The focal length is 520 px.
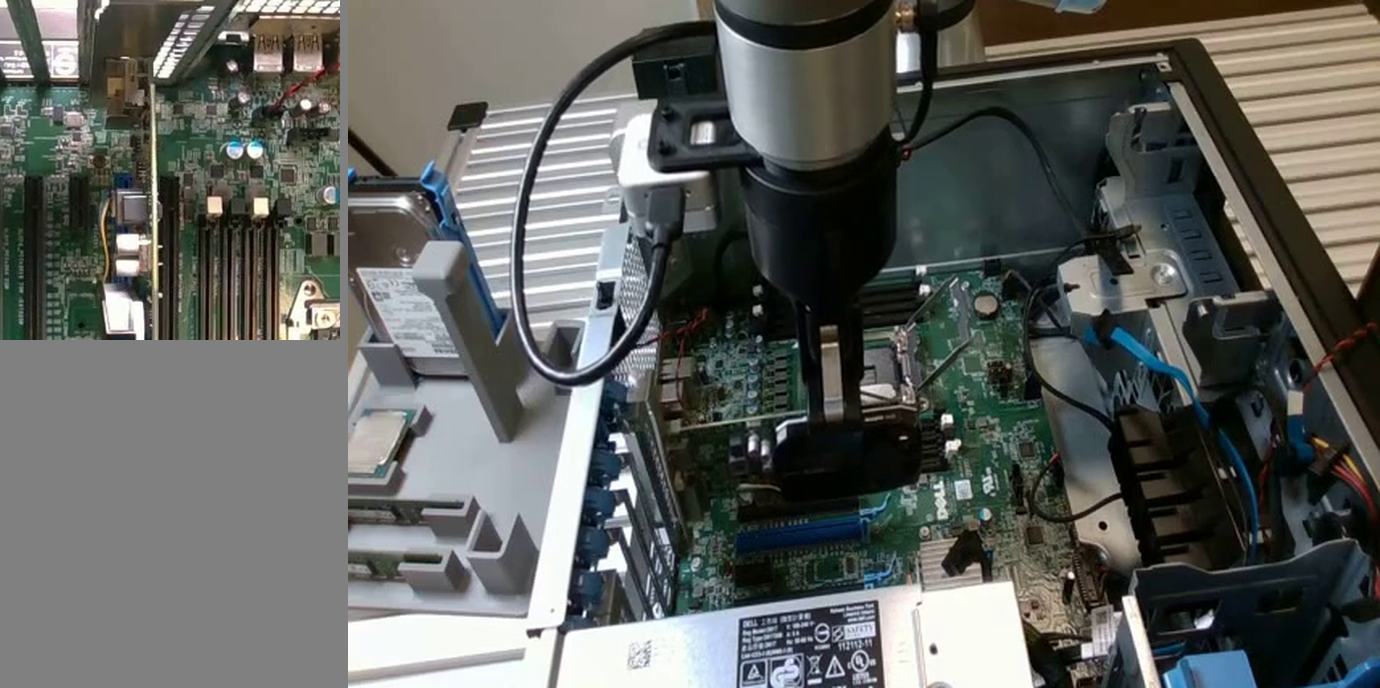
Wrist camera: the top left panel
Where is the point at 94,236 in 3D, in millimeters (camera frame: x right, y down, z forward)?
(-35, 31, 240)

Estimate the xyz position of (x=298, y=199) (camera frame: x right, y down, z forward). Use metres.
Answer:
(0.060, 0.014, 0.257)

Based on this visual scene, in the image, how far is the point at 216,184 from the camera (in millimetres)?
252

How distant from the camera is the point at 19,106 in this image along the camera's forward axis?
239 mm

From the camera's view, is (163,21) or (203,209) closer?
(163,21)

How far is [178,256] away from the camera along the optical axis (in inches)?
9.45

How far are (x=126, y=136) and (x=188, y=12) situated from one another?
0.305 ft

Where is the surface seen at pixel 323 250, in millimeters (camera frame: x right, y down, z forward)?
(70, 38, 252)

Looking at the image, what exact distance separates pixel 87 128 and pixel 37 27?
0.077 m

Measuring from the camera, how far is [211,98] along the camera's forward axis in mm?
254

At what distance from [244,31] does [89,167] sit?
9.0 centimetres

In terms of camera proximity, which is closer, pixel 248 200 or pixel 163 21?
pixel 163 21

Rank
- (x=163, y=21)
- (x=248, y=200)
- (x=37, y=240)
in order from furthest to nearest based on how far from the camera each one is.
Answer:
(x=248, y=200)
(x=37, y=240)
(x=163, y=21)

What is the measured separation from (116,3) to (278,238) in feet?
0.472

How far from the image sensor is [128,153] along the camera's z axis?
0.807 ft

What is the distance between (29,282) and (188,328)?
77mm

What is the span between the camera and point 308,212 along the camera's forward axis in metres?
0.257

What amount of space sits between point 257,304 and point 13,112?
0.145 metres

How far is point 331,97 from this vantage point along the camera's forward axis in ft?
0.861

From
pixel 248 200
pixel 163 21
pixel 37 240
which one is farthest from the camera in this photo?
pixel 248 200

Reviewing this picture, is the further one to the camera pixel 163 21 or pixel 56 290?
pixel 56 290

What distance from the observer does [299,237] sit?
256 millimetres

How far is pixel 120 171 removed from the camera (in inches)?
9.63
